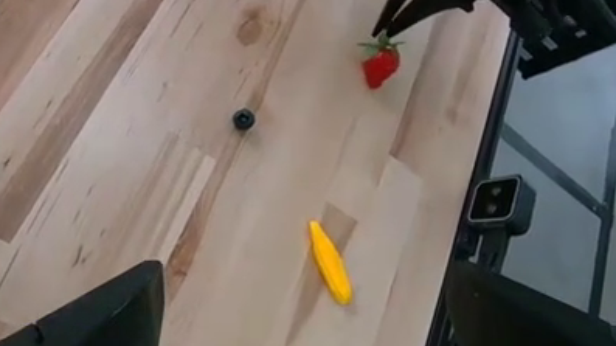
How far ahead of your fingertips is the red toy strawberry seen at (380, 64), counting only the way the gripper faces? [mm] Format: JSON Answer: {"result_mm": 353}
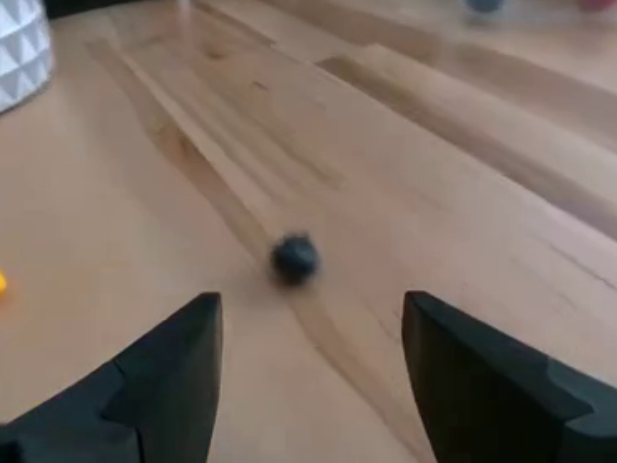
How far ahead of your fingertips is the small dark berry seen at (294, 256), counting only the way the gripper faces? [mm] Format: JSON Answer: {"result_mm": 46}
